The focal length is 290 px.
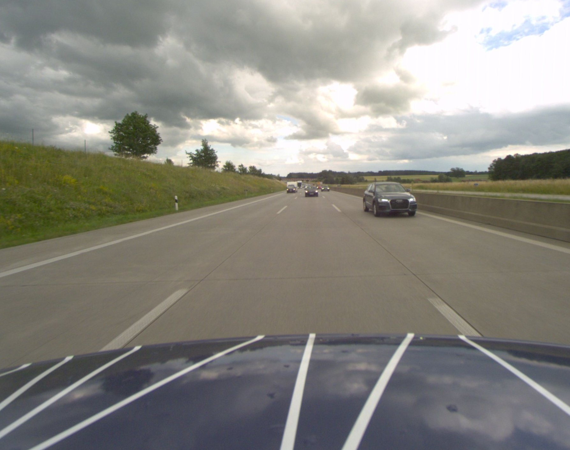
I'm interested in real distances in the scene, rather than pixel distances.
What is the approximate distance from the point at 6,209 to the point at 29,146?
1199 cm

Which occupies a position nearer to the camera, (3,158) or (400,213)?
(400,213)

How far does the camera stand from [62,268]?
7.05m

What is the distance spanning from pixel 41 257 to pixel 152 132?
4040 centimetres

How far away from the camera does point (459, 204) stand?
11.3 metres

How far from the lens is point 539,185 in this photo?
3347 centimetres

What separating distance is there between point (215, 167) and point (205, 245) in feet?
216

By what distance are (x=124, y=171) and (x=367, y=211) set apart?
78.8 feet

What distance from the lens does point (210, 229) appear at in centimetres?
1201

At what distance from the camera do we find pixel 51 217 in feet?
49.9

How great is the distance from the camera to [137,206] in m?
21.6

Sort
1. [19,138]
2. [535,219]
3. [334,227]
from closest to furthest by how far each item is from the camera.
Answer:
[535,219] < [334,227] < [19,138]

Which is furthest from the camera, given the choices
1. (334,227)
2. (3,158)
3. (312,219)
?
(3,158)

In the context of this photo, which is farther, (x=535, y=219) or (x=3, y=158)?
(x=3, y=158)

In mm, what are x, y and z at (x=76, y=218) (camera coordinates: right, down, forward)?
(-10670, -477, 16349)

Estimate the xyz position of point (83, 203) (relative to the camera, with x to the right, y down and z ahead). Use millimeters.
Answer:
(-11693, -1374, 18397)

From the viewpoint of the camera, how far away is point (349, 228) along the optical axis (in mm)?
10765

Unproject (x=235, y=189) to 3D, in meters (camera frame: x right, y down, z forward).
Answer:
(-8.06, -6.19, 50.26)

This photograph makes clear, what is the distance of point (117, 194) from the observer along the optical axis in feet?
72.5

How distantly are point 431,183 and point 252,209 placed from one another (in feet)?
203

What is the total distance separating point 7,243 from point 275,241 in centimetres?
867

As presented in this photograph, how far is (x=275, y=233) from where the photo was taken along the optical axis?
1018cm

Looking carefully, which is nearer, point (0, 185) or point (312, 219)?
point (312, 219)
